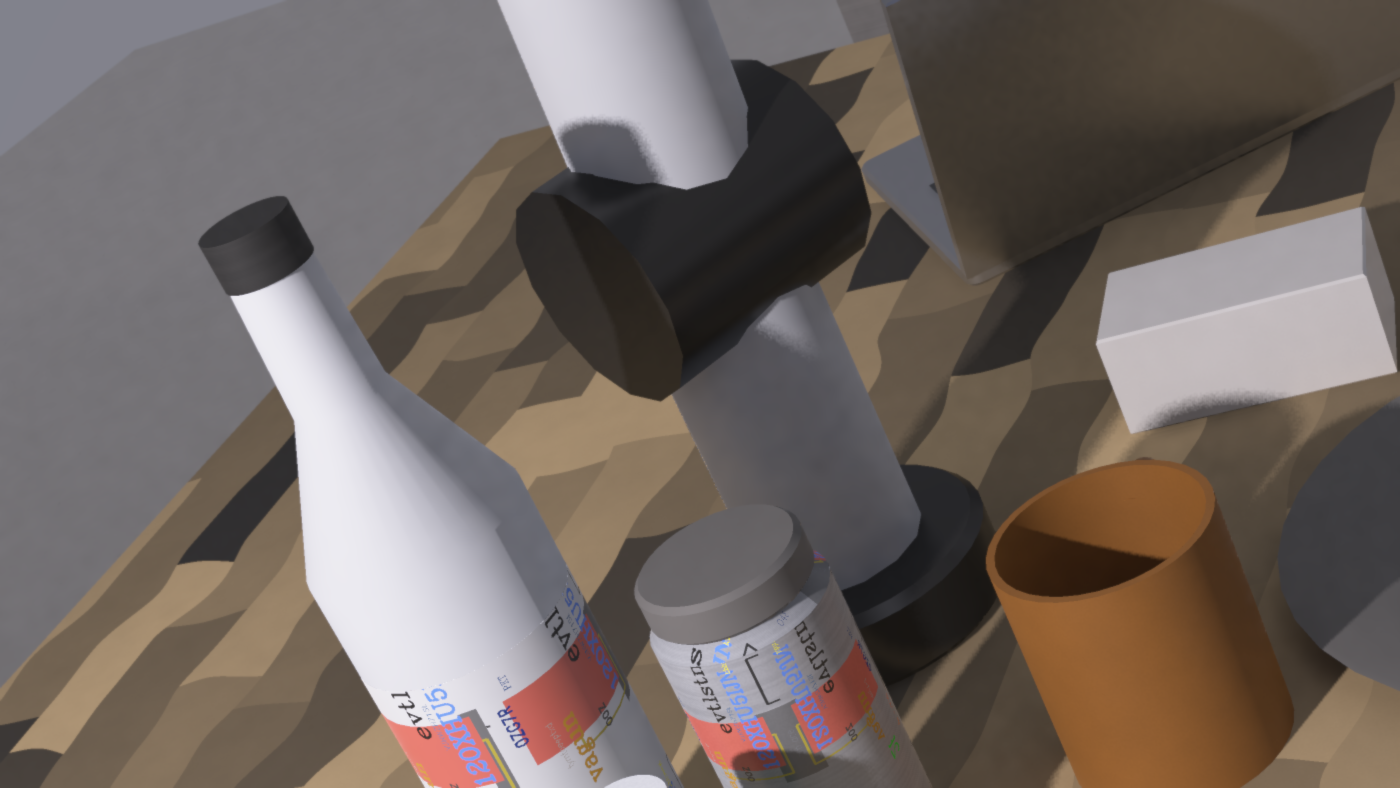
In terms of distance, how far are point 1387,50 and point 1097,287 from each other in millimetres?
202

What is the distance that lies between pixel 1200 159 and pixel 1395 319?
214 millimetres

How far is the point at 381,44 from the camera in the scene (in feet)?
17.961

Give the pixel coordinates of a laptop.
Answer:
(1102, 107)

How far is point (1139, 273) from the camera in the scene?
990mm

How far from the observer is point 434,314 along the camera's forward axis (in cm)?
145.7

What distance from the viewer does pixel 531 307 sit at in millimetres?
1396

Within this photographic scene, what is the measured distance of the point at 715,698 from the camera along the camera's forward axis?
711mm

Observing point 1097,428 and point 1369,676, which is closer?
point 1369,676

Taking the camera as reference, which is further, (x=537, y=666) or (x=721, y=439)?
(x=721, y=439)

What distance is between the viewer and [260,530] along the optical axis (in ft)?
4.170

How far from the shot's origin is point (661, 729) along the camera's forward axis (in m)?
0.925

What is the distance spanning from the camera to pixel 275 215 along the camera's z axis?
2.213 ft

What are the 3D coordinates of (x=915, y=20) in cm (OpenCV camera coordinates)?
(9.7, -16.9, 102.9)

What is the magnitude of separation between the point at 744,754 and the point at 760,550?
0.066 meters

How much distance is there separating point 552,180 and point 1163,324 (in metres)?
0.274

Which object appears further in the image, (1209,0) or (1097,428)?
(1209,0)

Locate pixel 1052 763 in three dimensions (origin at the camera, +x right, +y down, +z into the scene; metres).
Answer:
(0.124, 0.130, 0.802)

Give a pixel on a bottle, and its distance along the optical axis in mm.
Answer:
[429,549], 696 mm
